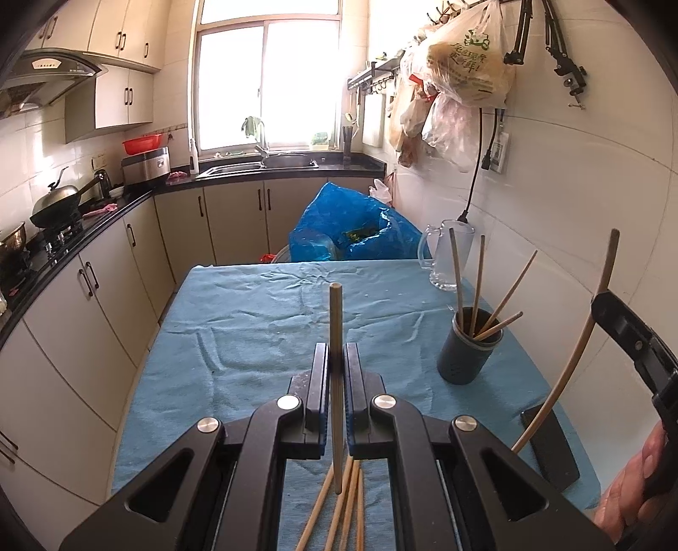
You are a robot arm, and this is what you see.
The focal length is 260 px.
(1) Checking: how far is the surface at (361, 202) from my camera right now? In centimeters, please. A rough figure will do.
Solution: In camera coordinates, the surface at (361, 202) has a depth of 86 centimeters.
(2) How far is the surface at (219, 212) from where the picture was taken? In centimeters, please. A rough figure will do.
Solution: Measured from the camera, the surface at (219, 212) is 139 centimeters away.
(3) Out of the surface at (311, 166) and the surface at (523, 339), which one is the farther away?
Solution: Given the surface at (311, 166) and the surface at (523, 339), the farther one from the lens is the surface at (311, 166).
